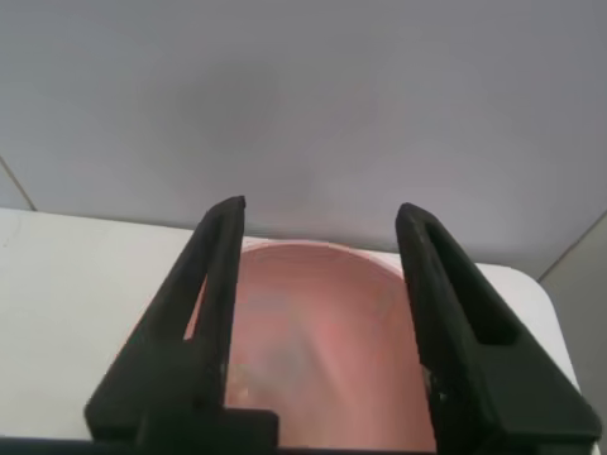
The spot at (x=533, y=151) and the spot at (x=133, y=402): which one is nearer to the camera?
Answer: The spot at (x=133, y=402).
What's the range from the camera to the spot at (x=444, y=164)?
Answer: 0.248m.
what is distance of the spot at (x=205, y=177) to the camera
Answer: 0.266m.
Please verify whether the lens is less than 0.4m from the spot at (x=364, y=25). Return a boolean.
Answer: True
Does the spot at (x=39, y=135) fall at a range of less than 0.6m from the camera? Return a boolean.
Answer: True
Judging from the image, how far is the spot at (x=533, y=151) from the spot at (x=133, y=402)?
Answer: 0.241m.
